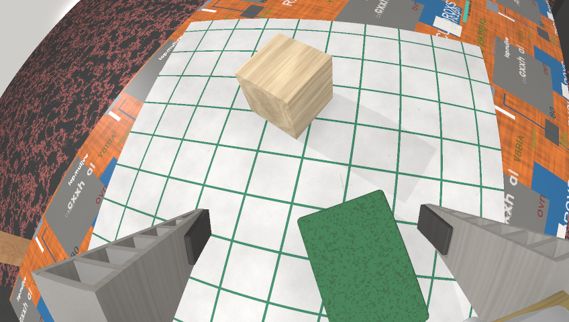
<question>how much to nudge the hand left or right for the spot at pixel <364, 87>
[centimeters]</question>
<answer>6.2 cm to the right</answer>
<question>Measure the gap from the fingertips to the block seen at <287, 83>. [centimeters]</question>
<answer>approximately 12.1 cm</answer>
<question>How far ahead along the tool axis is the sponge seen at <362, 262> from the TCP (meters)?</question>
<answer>approximately 0.044 m</answer>
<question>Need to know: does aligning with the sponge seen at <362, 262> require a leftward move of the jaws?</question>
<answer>no</answer>
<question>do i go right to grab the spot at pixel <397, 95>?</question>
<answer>yes</answer>
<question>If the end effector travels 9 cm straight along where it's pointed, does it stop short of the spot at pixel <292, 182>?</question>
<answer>yes</answer>
